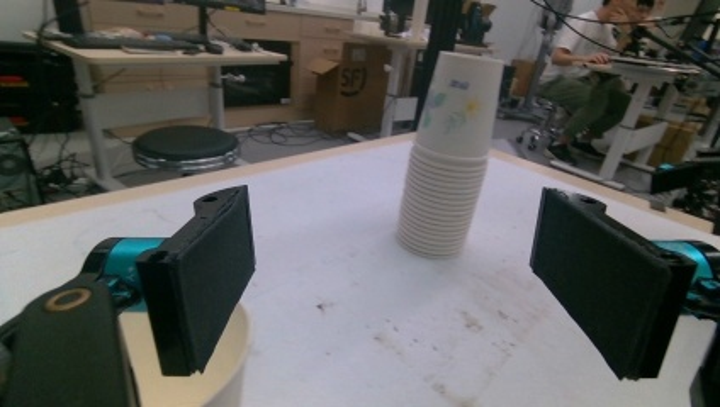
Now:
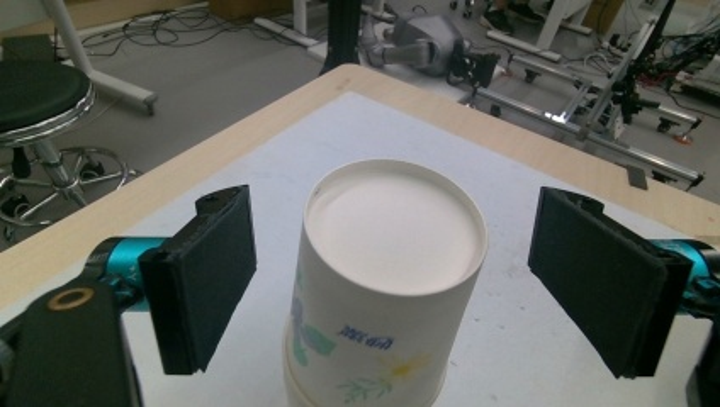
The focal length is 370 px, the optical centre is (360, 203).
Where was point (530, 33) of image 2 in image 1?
[594, 166]
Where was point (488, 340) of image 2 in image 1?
[519, 238]
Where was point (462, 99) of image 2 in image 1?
hidden
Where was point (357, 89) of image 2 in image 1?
hidden
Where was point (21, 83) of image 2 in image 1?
[196, 137]
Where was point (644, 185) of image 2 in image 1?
[662, 210]
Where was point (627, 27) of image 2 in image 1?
hidden
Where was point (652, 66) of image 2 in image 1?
out of view
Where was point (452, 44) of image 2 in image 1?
hidden
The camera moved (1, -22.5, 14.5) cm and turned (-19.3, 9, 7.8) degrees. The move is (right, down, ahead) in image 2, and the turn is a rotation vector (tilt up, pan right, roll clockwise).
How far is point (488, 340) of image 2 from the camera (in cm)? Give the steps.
Match in image 1: (519, 238)
Lens distortion: small
Corrected for the turn = (519, 238) rotated by (19.3, -9, -7.8) degrees = (453, 95)
Parallax in y = 95 - 340 = -245 px
Pixels from centre = 95 - 203 = -108 px
Depth = (focal length · move down - pixels from centre · move ahead) / parallax = (370 · (-22.5) - (-108) · 14.5) / (-245) = (-8325 - (-1566)) / (-245) = -6759 / (-245) = 27.6 cm
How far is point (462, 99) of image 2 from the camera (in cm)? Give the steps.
Match in image 1: hidden, so can't triangulate
Depth ≈ 178.5 cm
